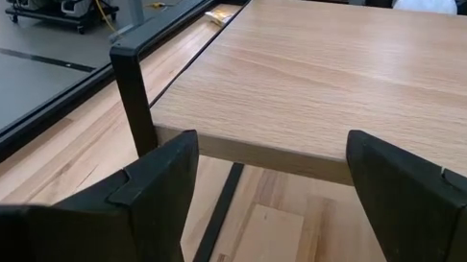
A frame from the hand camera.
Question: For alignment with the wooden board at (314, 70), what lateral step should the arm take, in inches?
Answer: Best guess: 1.1 inches right.

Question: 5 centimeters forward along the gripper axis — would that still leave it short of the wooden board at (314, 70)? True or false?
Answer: true

